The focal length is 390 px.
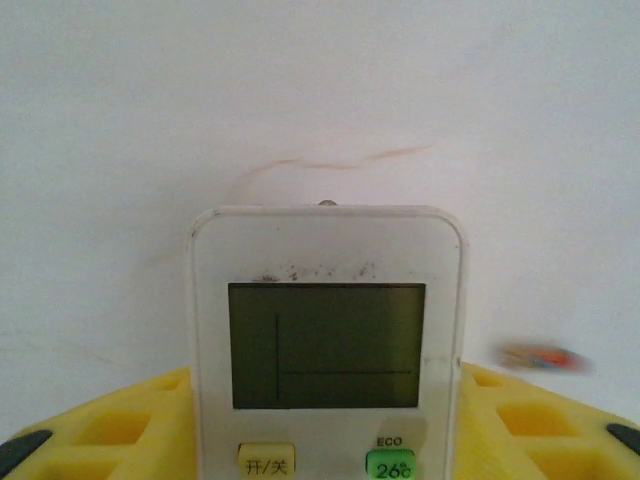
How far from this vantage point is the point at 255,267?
0.07 metres

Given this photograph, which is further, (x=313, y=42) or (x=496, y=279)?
(x=496, y=279)

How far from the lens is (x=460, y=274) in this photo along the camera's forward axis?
73mm

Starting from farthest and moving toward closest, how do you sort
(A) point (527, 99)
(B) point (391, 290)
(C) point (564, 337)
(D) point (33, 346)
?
(C) point (564, 337)
(A) point (527, 99)
(D) point (33, 346)
(B) point (391, 290)

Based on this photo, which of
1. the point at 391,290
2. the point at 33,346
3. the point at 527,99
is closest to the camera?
the point at 391,290

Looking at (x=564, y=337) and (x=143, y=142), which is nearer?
(x=143, y=142)

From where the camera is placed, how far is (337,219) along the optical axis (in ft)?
0.23

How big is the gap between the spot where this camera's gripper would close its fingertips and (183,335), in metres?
0.07

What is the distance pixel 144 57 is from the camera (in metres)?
0.13

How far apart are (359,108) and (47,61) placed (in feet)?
0.35

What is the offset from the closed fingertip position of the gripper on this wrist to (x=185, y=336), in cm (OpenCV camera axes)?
(-5.2, 0.1, 5.2)

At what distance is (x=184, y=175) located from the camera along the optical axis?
0.14 m

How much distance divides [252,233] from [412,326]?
3.4cm

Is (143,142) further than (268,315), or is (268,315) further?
(143,142)

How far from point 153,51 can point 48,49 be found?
31 millimetres

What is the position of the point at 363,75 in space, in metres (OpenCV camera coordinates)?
(0.017, -0.064, 0.153)

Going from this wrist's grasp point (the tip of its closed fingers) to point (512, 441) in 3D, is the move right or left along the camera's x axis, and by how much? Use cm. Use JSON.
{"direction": "right", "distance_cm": 2.8}

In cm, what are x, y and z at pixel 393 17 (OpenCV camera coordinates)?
(2.9, -8.7, 15.3)

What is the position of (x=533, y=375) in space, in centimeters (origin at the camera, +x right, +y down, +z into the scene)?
(10.6, 6.8, 19.3)

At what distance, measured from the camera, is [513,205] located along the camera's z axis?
0.18 m

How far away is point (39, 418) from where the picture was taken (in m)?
0.14

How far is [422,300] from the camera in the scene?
73 mm

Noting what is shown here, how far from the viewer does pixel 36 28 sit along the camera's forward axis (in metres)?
0.12

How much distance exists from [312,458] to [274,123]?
0.11m

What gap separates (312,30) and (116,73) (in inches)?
2.78

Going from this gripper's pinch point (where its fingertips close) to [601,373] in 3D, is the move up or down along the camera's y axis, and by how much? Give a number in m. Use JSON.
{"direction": "down", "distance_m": 0.036}
